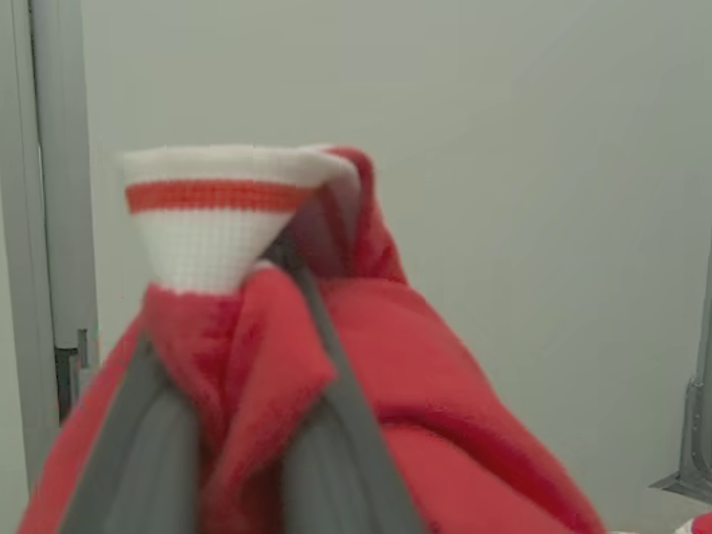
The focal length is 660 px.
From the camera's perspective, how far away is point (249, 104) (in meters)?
0.561

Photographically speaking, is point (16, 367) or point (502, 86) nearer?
point (16, 367)

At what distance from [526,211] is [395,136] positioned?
234 millimetres

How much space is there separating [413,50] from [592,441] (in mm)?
656

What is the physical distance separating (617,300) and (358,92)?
1.823 feet

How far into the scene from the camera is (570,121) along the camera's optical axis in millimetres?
848

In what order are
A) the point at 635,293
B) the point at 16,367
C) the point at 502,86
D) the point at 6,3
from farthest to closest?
the point at 635,293 > the point at 502,86 > the point at 16,367 > the point at 6,3

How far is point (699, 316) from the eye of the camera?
45.92 inches

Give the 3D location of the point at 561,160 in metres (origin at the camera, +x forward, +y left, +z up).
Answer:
(0.853, -0.254, 0.133)

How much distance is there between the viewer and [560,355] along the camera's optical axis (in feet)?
3.064

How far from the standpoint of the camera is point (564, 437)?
0.979m

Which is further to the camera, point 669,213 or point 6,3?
point 669,213

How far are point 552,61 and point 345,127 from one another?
31.3 centimetres

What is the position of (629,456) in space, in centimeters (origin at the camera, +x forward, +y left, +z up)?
(111.0, -41.6, -28.9)

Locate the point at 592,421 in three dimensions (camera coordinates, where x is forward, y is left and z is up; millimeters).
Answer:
(1020, -334, -219)

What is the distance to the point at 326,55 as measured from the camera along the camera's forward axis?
60.0cm

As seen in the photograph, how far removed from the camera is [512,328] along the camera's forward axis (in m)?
0.859

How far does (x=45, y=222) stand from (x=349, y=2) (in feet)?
1.122

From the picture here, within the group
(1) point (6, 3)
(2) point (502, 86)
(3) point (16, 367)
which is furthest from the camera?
(2) point (502, 86)

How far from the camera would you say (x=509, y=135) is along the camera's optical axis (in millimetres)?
782

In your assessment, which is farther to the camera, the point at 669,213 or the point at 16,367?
the point at 669,213

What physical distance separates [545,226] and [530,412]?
0.245 m

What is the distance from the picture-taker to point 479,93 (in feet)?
2.420
